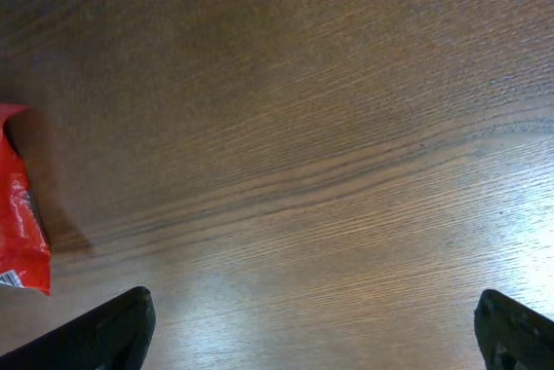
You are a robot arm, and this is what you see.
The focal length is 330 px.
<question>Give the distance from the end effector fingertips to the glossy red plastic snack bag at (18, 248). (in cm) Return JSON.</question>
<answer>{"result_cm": 30.5}</answer>
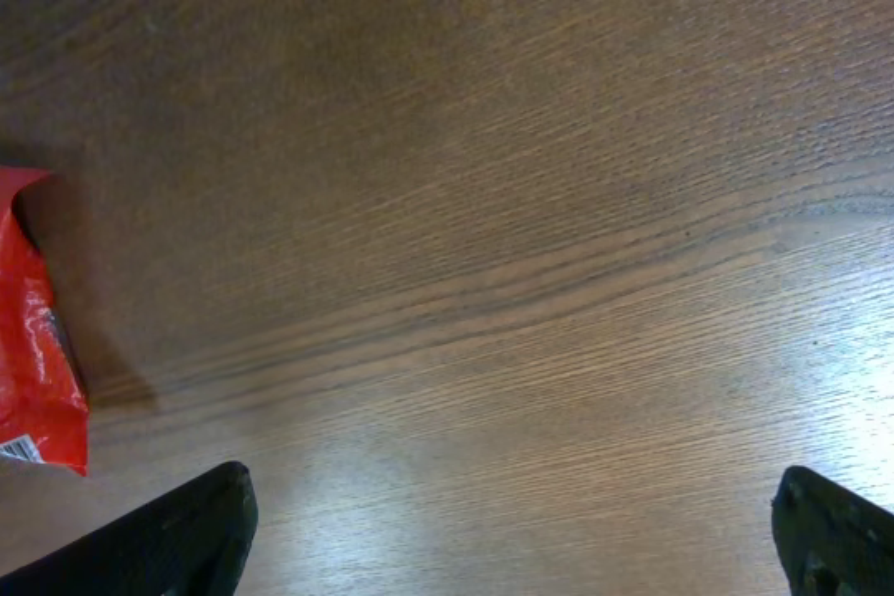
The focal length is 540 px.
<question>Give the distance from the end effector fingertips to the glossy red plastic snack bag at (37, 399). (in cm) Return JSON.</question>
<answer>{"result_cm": 30.6}</answer>
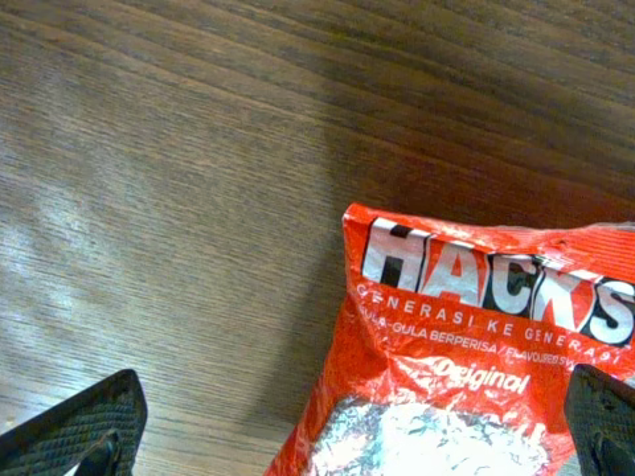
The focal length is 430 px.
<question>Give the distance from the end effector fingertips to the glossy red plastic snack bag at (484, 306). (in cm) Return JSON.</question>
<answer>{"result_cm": 4.7}</answer>
